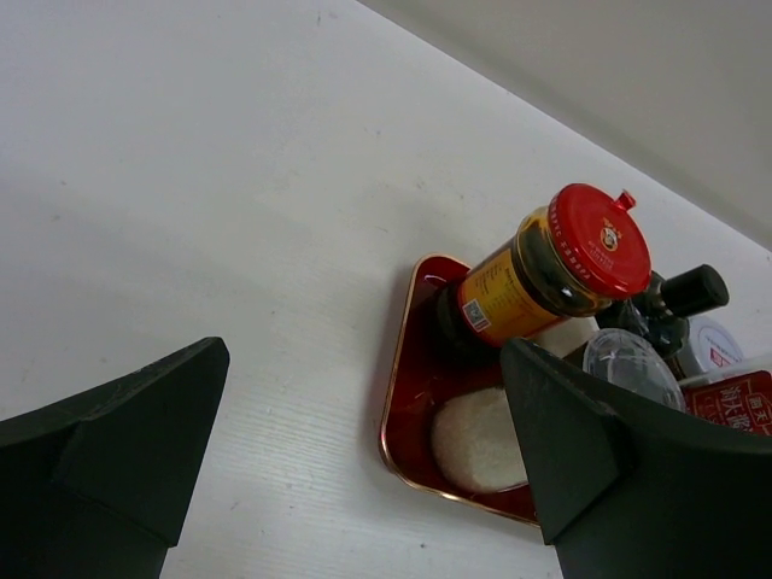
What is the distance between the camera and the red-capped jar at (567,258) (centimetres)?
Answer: roughly 22.7 centimeters
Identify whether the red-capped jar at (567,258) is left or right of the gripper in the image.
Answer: right
